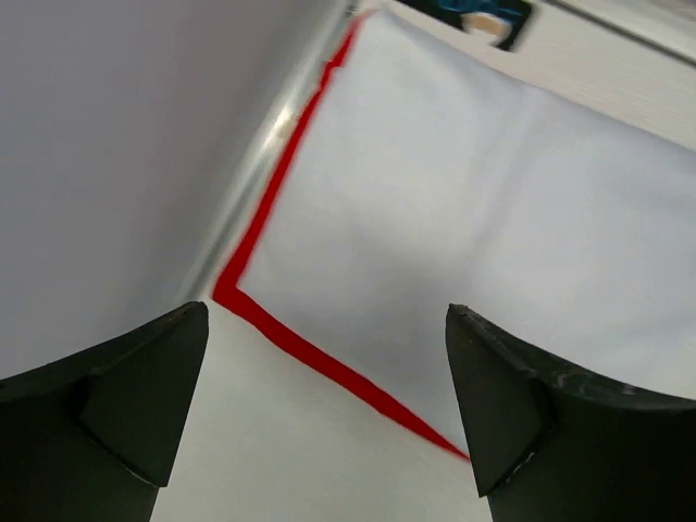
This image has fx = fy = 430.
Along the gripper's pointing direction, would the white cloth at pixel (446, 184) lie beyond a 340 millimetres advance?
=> No
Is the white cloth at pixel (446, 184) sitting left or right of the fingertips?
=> Right
